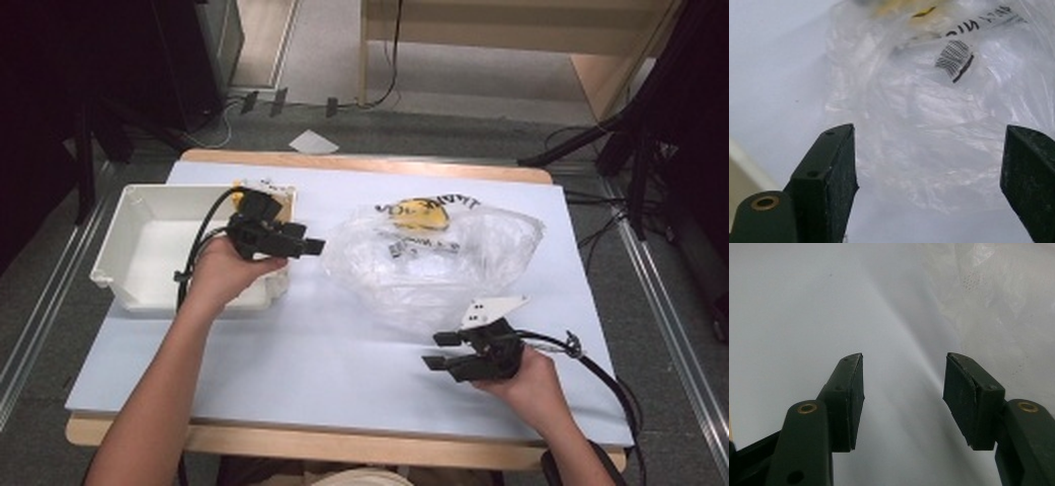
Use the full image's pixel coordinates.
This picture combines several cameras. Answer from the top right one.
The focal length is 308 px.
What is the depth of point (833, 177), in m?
0.078
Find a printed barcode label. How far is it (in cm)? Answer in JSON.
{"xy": [953, 60], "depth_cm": 25.6}
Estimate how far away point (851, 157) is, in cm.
10.0
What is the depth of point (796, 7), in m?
0.260
